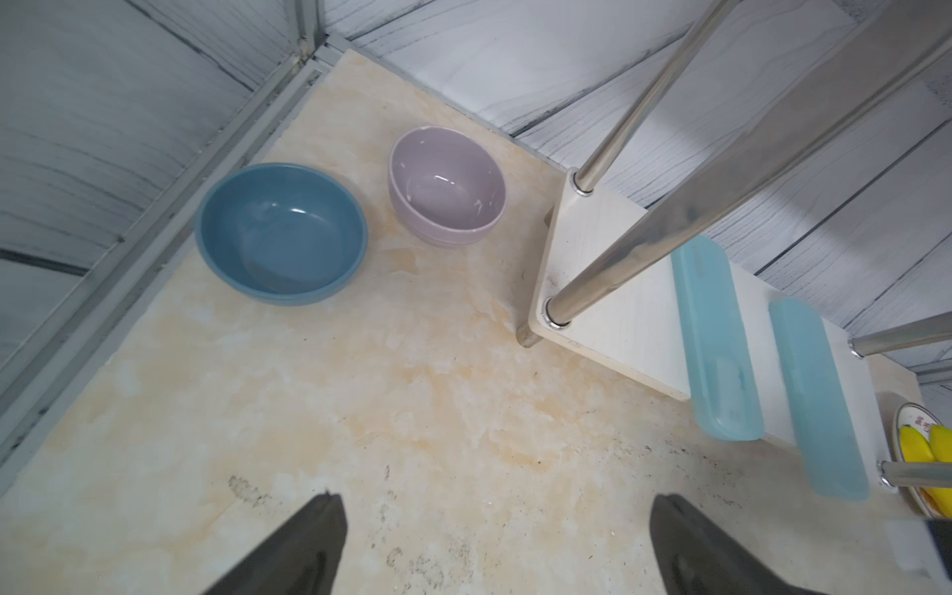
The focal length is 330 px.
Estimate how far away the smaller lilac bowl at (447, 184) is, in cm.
32.4
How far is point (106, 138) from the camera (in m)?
0.253
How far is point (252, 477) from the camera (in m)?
0.234
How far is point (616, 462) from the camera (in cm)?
34.2
